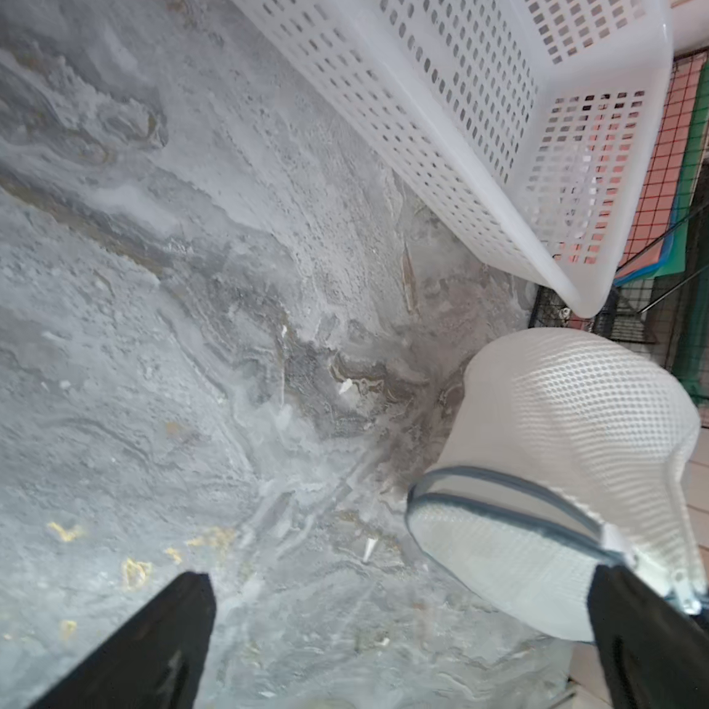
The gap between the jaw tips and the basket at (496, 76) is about 38.2 cm.
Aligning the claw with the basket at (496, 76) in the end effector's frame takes 8.2 cm right and 12.3 cm up.
